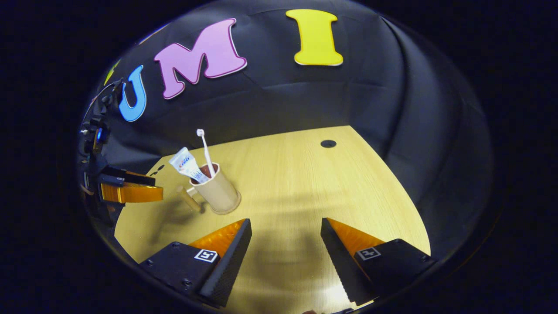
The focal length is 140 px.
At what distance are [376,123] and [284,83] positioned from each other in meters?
0.401

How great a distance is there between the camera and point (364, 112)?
0.442 metres

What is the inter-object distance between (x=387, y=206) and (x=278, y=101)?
46.5 centimetres

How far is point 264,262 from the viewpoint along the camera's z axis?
0.180m

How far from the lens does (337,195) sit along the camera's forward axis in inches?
10.69

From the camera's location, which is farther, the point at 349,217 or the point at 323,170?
the point at 323,170

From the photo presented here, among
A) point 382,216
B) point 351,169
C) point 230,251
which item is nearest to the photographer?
point 230,251

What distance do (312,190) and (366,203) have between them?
125 millimetres

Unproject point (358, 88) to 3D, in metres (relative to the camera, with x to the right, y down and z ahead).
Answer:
(0.277, -0.290, 0.376)

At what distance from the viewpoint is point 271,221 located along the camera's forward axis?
25.3 cm

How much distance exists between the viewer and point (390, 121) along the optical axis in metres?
0.423

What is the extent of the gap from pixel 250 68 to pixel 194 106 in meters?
0.263

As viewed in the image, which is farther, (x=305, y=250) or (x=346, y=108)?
(x=346, y=108)

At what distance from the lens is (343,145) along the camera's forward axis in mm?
409

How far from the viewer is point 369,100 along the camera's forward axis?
15.76 inches

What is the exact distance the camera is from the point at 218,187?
0.258 meters

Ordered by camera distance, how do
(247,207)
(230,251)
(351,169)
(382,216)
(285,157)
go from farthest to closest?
(285,157) > (351,169) > (247,207) > (382,216) > (230,251)

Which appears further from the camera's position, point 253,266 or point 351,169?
point 351,169

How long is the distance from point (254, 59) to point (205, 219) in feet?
1.728

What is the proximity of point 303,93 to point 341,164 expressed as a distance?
28.8 centimetres

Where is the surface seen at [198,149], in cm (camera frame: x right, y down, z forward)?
(-40.2, -6.6, 61.3)

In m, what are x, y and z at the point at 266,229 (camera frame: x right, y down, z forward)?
(-0.026, 0.149, 0.240)

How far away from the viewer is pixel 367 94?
385 mm
